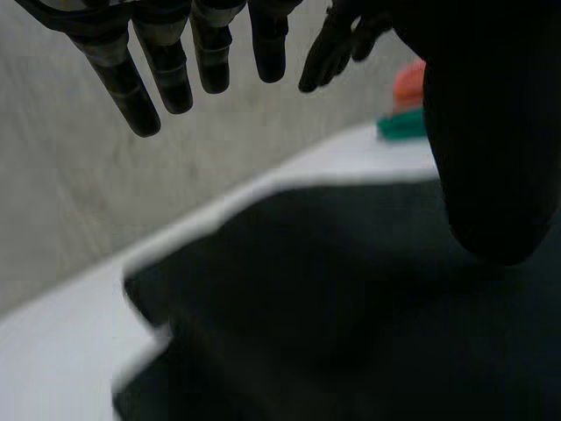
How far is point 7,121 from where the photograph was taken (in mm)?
487

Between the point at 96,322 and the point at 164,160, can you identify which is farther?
the point at 164,160

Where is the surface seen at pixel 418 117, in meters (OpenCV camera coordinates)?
(0.213, -0.150, 0.531)

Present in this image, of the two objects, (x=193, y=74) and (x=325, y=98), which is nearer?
(x=193, y=74)

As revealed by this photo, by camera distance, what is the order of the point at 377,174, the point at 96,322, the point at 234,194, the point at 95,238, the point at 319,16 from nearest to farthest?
the point at 96,322
the point at 377,174
the point at 95,238
the point at 234,194
the point at 319,16

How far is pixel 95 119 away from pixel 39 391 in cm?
41.4

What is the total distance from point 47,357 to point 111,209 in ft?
0.953

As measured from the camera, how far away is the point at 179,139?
2.089 ft

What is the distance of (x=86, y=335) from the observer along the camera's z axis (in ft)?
1.142

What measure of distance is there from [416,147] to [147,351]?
452 mm

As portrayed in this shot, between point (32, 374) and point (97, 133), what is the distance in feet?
1.232

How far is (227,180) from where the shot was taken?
70.3 centimetres

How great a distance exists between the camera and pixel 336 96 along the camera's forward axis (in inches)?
34.09

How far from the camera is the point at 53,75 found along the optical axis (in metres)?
0.515

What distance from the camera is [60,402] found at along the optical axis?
0.262m

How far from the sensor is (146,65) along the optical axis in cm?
59.1

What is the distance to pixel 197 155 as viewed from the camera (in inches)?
26.04

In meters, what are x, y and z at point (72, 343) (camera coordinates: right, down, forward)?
(-0.210, 0.131, 0.343)

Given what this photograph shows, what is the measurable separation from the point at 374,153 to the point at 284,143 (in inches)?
10.16

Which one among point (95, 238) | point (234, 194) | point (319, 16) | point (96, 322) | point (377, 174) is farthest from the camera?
point (319, 16)

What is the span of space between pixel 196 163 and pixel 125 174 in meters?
0.131

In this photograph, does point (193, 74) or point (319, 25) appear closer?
point (193, 74)

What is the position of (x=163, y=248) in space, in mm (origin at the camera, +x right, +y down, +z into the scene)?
(-180, 54, 525)
